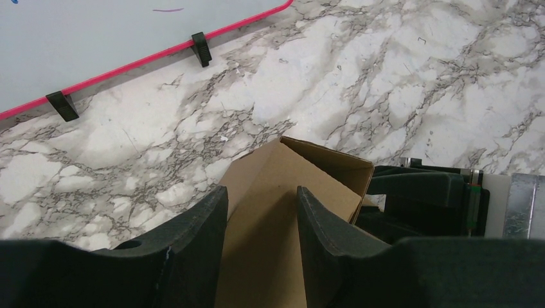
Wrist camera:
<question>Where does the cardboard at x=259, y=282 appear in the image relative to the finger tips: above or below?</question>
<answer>In the image, the cardboard at x=259, y=282 is below the finger tips.</answer>
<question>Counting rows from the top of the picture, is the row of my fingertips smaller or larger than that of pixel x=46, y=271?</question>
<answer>The row number is smaller for the fingertips.</answer>
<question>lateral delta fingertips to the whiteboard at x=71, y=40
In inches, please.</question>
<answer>6.9 in left to line up with the whiteboard at x=71, y=40.</answer>
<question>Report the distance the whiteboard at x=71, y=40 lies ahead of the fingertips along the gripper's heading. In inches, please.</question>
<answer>Something like 6.4 in.</answer>
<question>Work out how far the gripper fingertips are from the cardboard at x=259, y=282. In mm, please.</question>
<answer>Close to 46 mm.</answer>
